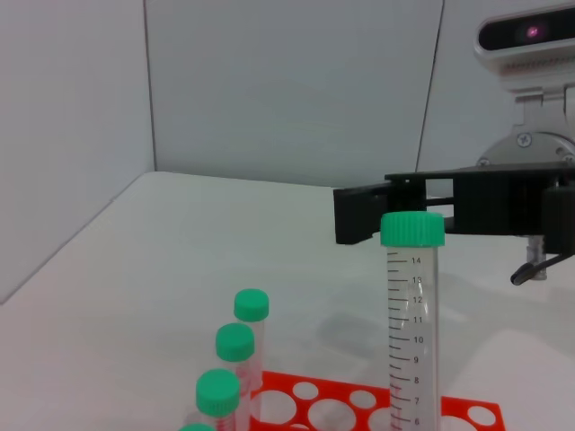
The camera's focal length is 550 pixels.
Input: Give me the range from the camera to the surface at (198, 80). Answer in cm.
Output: 74.8 cm
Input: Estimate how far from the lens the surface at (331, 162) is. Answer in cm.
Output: 78.0 cm
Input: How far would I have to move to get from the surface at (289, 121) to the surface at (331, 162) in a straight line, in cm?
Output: 8.3 cm
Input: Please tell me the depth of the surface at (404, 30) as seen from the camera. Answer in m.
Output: 0.695 m
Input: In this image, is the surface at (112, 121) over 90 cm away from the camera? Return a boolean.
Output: false
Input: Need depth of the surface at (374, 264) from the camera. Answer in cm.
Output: 59.6 cm
